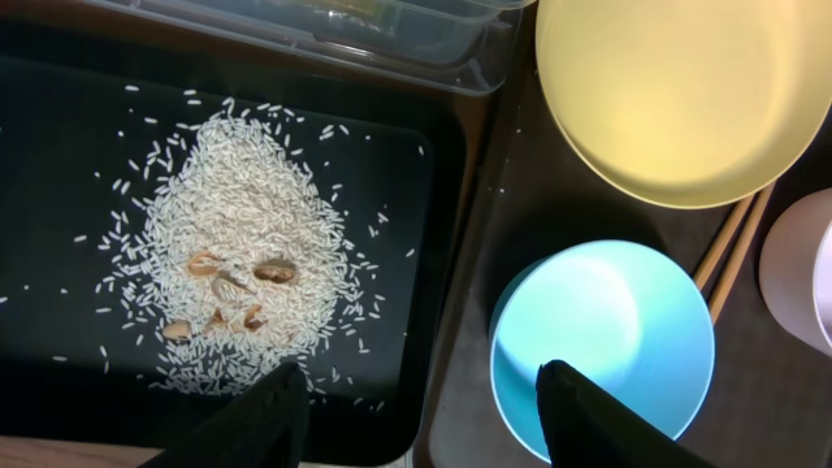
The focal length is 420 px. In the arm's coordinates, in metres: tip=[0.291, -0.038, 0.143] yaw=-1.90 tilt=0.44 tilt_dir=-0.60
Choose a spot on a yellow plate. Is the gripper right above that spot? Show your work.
Yellow plate: at (685, 82)
Going straight down, the gripper lands at: (383, 284)
Offset right in the picture ~ 0.182 m
Offset up in the picture ~ 0.124 m
Picture right, in the arm's axes = (cos(yaw), sin(yaw)) = (cos(-1.90), sin(-1.90)) = (-0.323, -0.946)
Picture up, in the arm's axes = (-sin(yaw), cos(yaw)) = (0.946, -0.323)
Move = offset right * picture right + offset up * picture up = 0.182 * (-0.323, -0.946) + 0.124 * (0.946, -0.323) = (0.059, -0.212) m
Target = tip + move = (0.291, -0.038) + (0.059, -0.212) = (0.350, -0.250) m
Length of the move = sqrt(0.059**2 + (-0.212)**2) = 0.220 m
Lined up (within 0.02 m)? 0.220 >= 0.02, so no
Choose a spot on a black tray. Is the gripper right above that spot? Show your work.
Black tray: at (68, 72)
Going straight down, the gripper lands at: (383, 284)
Offset right in the picture ~ -0.167 m
Offset up in the picture ~ 0.113 m
Picture right, in the arm's axes = (cos(yaw), sin(yaw)) = (cos(-1.90), sin(-1.90)) = (-0.323, -0.946)
Picture up, in the arm's axes = (-sin(yaw), cos(yaw)) = (0.946, -0.323)
Move = offset right * picture right + offset up * picture up = -0.167 * (-0.323, -0.946) + 0.113 * (0.946, -0.323) = (0.161, 0.121) m
Target = tip + move = (0.291, -0.038) + (0.161, 0.121) = (0.452, 0.083) m
Length of the move = sqrt(0.161**2 + 0.121**2) = 0.201 m
Lined up (within 0.02 m)? 0.201 >= 0.02, so no
